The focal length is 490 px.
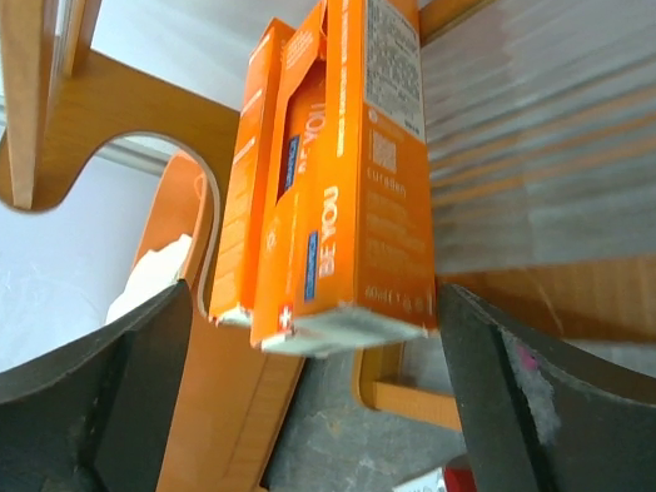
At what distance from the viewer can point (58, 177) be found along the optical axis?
279mm

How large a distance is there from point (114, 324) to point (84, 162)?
8.43 inches

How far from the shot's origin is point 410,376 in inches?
14.84

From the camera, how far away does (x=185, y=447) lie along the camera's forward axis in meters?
0.454

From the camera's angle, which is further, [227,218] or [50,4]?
[227,218]

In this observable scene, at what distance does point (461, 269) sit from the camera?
16.6cm

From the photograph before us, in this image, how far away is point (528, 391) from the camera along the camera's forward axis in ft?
0.291

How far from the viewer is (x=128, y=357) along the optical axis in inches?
3.95

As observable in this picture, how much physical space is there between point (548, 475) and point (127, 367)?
0.265ft

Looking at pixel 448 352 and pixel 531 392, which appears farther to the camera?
pixel 448 352

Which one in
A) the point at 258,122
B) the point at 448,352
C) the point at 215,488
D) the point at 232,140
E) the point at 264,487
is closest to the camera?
the point at 448,352

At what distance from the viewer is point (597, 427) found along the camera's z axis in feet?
0.221

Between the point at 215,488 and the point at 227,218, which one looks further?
the point at 215,488

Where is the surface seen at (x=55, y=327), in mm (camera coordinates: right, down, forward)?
(-353, 105, 631)

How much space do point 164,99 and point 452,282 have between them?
0.247 m

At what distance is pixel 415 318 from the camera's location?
14.6 cm

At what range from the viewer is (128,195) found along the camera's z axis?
26.78 inches

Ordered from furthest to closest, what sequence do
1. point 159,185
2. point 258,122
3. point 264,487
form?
point 159,185
point 264,487
point 258,122

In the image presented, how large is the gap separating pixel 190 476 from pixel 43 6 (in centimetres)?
46.4

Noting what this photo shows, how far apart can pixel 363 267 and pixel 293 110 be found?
0.108m

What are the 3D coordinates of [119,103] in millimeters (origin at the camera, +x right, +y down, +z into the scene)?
(-132, -91, 304)

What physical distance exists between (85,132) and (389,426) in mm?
308

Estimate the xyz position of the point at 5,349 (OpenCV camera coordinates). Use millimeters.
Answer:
(-400, 129, 602)
